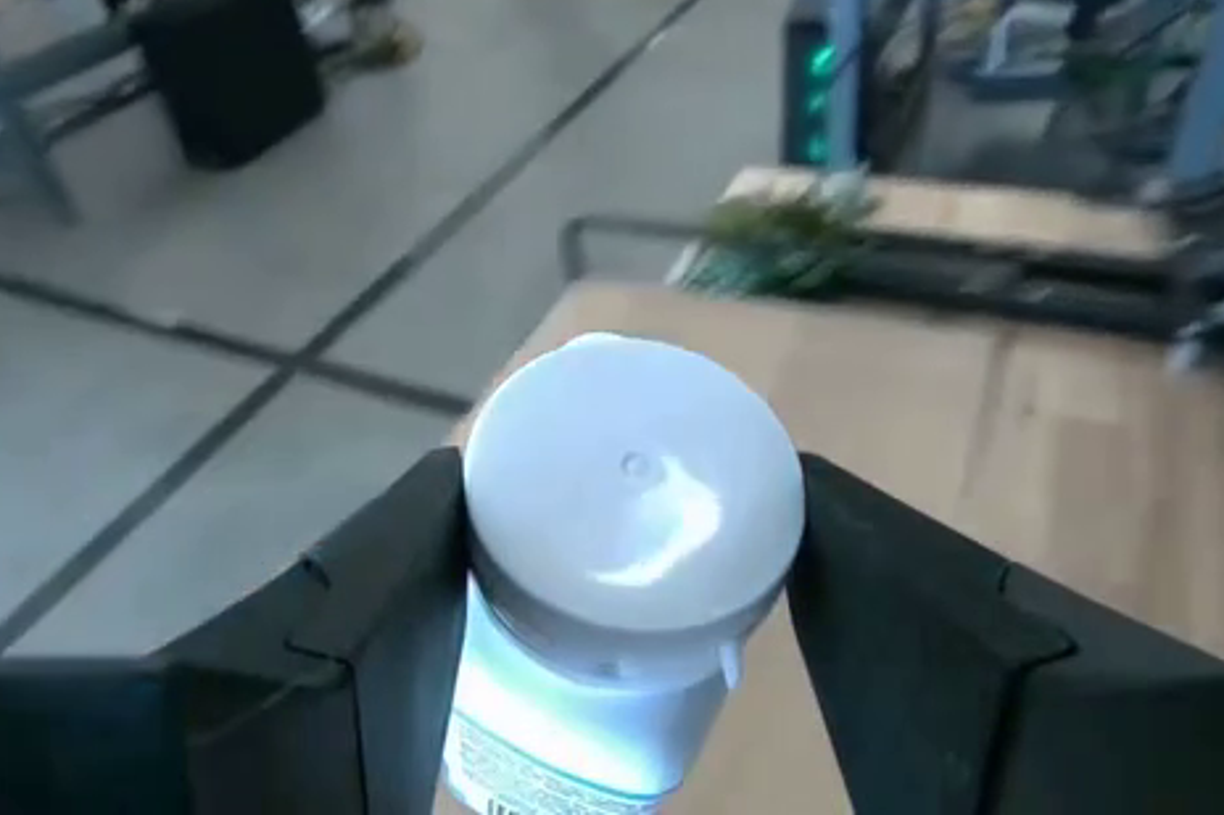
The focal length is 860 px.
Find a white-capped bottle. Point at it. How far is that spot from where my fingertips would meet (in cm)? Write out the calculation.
Where the fingertips would meet: at (641, 496), depth ≈ 11.0 cm
White-capped bottle: at (631, 507), depth ≈ 8.5 cm
Forward = object depth − fingertip depth = 8.5 − 11.0 = -2.5 cm
Right of the fingertips ≈ -0.3 cm
Down from the fingertips ≈ -0.3 cm
Straight-line distance = √(forward² + right² + down²) = √((-2.5)² + (-0.3)² + (-0.3)²) = 2.5 cm
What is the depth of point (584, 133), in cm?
303.0
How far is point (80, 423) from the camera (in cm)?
208.2
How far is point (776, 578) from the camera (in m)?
0.08
